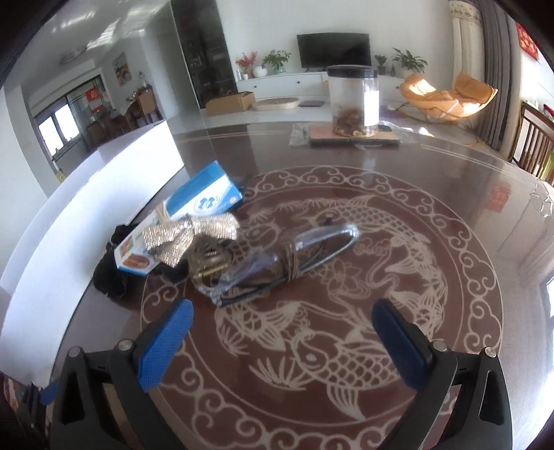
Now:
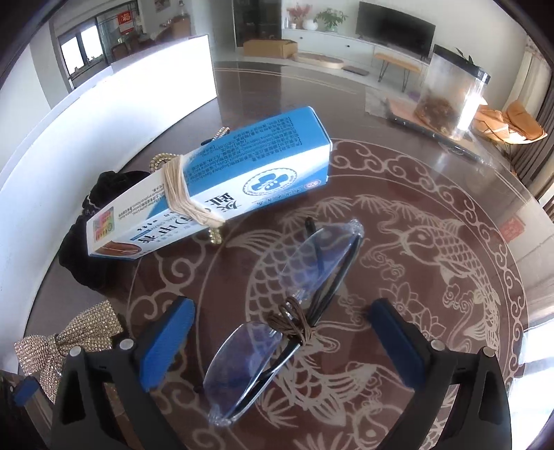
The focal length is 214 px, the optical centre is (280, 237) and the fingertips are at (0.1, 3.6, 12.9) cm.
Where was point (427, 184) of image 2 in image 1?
[337, 180]
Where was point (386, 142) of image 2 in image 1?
[305, 162]
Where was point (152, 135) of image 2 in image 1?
[146, 200]
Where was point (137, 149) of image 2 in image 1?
[137, 211]
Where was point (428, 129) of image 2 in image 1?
[342, 138]
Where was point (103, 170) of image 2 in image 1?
[116, 225]
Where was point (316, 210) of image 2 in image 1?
[249, 220]
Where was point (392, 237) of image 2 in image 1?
[303, 222]
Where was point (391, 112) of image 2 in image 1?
[310, 137]
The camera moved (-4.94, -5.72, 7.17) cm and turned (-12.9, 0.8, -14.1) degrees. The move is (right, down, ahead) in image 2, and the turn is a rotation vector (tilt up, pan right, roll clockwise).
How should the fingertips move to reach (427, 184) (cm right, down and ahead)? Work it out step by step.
In image 1: (337, 180)
Lens distortion: too large to triangulate
Depth ≈ 16.3 cm
Right of the camera ≈ 13.8 cm
Down from the camera ≈ -5.0 cm
From the fingertips = (right, down, depth) - fingertips = (13.8, -5.0, 16.3) - (0.1, 3.6, 12.9) = (13.7, -8.6, 3.4) cm
Between the fingers? no
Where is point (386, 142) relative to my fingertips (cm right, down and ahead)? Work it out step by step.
In image 1: (305, 162)
Lens distortion: too large to triangulate
Depth ≈ 19.1 cm
Right of the camera ≈ 11.3 cm
Down from the camera ≈ -10.1 cm
From the fingertips = (right, down, depth) - fingertips = (11.3, -10.1, 19.1) - (0.1, 3.6, 12.9) = (11.2, -13.7, 6.2) cm
Between the fingers? no
